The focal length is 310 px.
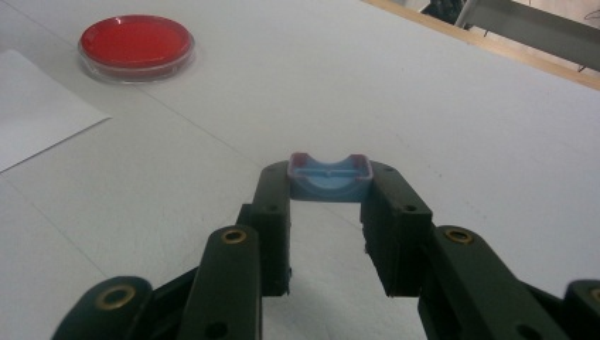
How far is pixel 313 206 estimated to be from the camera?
0.167m

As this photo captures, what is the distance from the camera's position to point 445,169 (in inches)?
7.93

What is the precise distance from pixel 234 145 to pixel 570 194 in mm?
221

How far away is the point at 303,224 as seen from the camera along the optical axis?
159 millimetres

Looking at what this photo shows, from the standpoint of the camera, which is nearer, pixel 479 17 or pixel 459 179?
pixel 459 179

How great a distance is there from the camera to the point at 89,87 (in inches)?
8.11

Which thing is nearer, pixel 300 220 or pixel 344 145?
pixel 300 220

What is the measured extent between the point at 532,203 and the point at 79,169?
0.870 ft

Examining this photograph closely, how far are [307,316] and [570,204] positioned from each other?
18.6 centimetres

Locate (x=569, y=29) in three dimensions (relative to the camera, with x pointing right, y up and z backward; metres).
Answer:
(1.148, 0.600, -1.295)

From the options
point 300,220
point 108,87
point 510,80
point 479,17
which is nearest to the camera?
point 300,220

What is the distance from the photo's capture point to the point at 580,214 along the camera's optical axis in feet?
0.622

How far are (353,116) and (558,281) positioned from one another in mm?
150

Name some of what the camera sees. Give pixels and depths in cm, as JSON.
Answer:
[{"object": "paper", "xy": [34, 106], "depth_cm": 18.7}, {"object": "dish", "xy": [136, 43], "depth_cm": 22.7}]

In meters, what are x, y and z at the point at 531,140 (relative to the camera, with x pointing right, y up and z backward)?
(0.180, 0.023, -0.236)

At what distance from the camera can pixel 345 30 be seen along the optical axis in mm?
322

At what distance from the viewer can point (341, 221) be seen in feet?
0.534

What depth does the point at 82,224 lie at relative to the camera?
142 mm
